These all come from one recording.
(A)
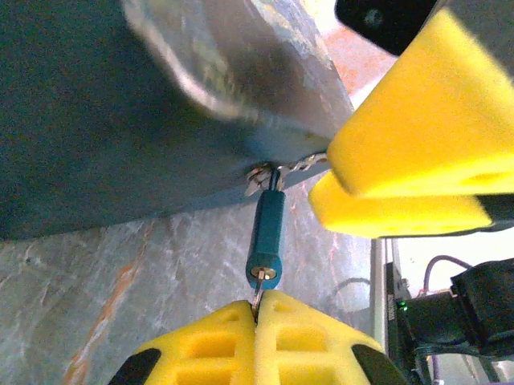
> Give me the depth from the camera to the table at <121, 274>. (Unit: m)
0.11 m.
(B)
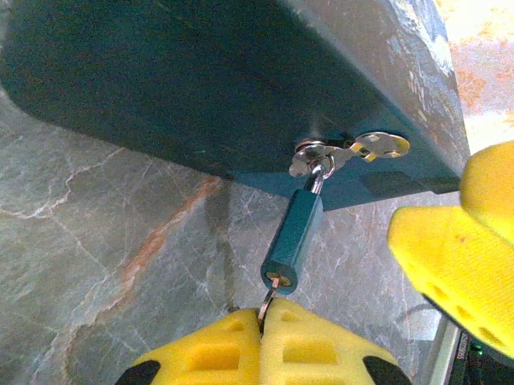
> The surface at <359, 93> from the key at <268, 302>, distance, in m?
0.06 m.
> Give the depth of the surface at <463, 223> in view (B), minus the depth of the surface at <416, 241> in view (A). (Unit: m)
-0.53 m.
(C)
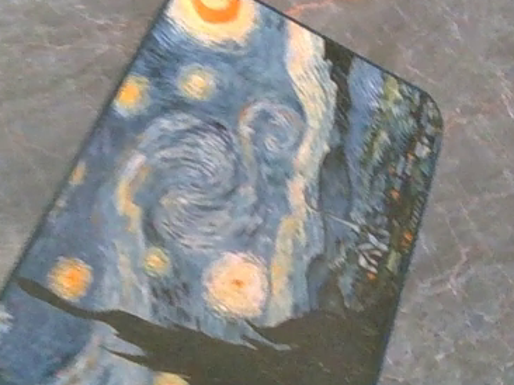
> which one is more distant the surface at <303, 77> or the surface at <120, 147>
The surface at <303, 77>.
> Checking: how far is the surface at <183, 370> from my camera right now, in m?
0.18 m.
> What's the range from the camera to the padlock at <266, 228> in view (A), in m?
0.09 m.
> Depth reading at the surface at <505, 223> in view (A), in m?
0.11 m.
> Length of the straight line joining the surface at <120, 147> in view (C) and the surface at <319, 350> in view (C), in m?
0.10 m.
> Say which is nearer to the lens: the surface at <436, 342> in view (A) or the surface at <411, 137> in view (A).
The surface at <411, 137> in view (A).
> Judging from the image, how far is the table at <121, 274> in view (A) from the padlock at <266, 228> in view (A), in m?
0.06 m.
